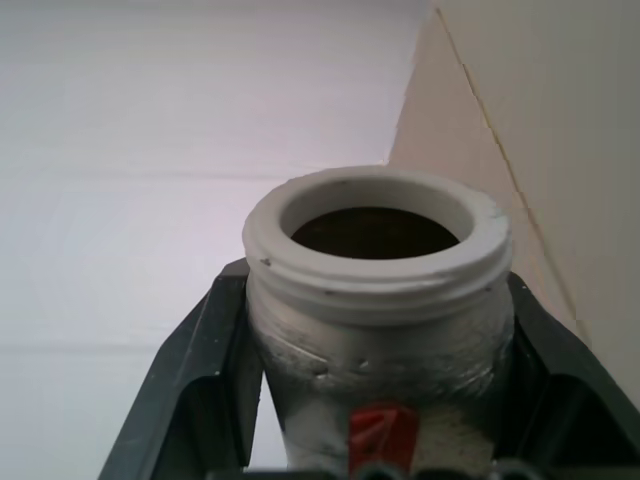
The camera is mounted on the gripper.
1. Judging from the image, how far is the point at column 515, row 297 from the jar @ column 379, row 331 (cm)? Reply in plain English.
That's roughly 3.3 cm.
2. The point at column 494, row 449 to the point at column 303, row 228, how far (cm)? Reply in plain English.
Around 5.5 cm, point to point.
3. What is the distance between the camera and the point at column 261, row 233 (cm)? Reply in plain English.
About 6.0 cm.
4. Estimate depth: the jar @ column 379, row 331. Answer in cm. Reply in plain English.
Approximately 5.5 cm.
